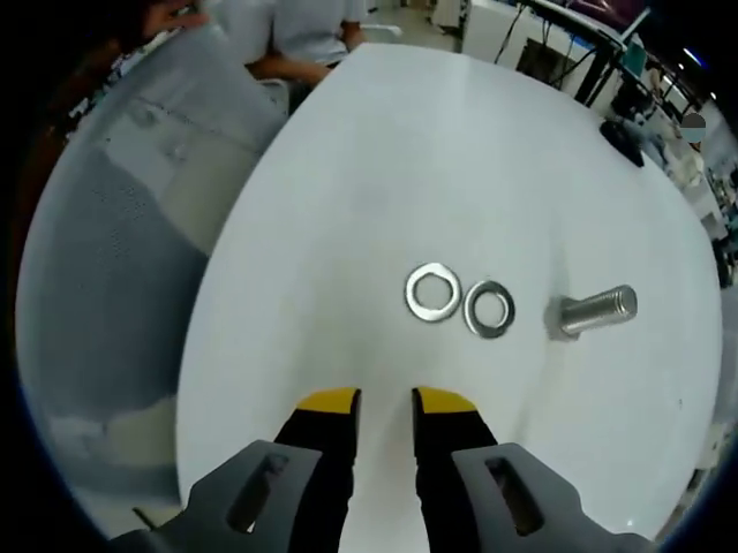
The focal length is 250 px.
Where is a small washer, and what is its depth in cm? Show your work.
Location: (431, 316)
Opposite edges: (420, 266), (445, 318)
Size in the image = √((445 − 420)² + (318 − 266)²) = 58 px
True size ≈ 3.5 cm
Distance from the camera = focal length × true size ÷ size in the image = 250 × 3.5 ÷ 58 = 15.1 cm
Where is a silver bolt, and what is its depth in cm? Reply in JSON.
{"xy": [580, 319], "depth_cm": 10.5}
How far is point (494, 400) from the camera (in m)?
0.122
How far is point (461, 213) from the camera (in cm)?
15.7
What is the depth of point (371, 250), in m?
0.152
